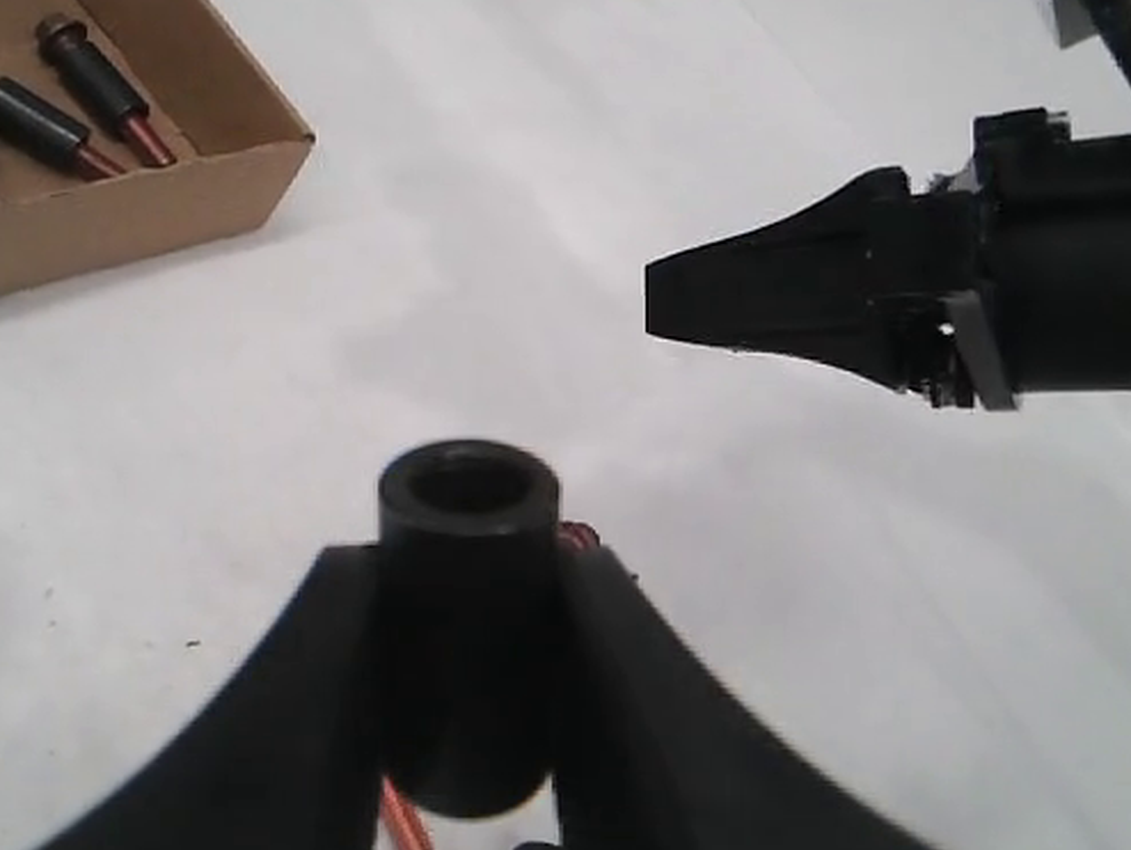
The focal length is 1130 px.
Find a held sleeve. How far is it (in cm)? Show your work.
Pixel: (468, 656)
Opposite edges: (472, 441), (472, 816)
Size in the image = 816 - 441 = 375 px
Actual size: about 3.6 cm
Distance from the camera = focal length * actual size / size in the image = 1130 * 3.6 / 375 = 10.8 cm
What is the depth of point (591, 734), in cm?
9.2
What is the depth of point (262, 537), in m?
0.354
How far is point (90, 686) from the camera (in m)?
0.299
